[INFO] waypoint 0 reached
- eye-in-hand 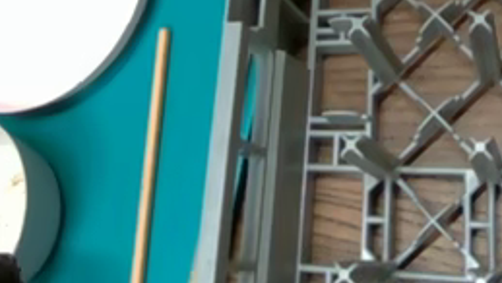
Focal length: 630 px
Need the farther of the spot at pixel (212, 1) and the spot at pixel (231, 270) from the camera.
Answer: The spot at pixel (212, 1).
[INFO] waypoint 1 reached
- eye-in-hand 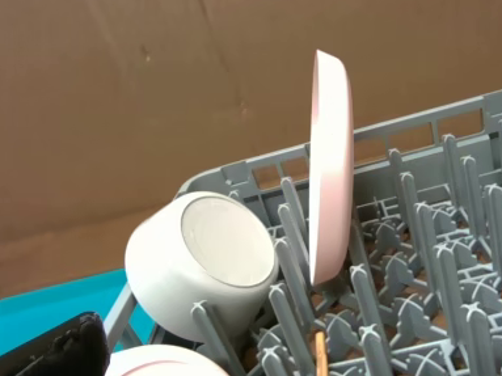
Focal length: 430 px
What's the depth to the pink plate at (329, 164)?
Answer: 26.4 cm.
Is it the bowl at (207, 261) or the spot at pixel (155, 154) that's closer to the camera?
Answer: The bowl at (207, 261).
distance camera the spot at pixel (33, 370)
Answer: 7.7 cm.
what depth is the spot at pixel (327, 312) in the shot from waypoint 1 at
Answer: 35.2 cm.
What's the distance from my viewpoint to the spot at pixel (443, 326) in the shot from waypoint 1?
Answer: 29.8 cm.
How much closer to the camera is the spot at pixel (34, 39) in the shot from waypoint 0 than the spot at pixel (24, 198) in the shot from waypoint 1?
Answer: 32.0 cm.
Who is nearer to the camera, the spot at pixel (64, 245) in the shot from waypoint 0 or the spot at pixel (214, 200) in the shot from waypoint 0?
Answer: The spot at pixel (214, 200) in the shot from waypoint 0.
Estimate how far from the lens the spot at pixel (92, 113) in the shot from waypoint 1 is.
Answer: 67.3 cm.
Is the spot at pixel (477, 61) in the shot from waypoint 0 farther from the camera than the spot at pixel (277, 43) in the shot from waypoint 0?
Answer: No.
